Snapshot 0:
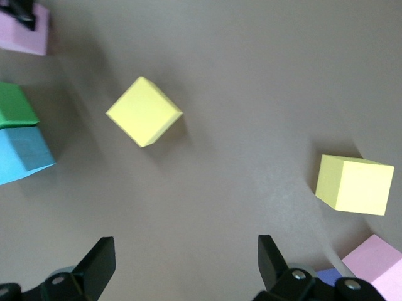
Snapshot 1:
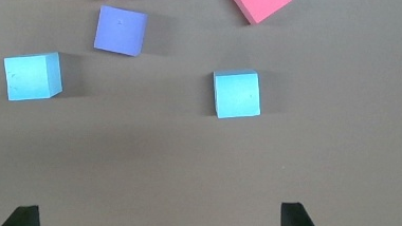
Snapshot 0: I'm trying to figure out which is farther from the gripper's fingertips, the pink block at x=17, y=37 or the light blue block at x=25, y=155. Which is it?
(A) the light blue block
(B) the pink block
B
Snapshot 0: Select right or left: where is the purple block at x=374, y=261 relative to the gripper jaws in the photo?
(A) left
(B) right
B
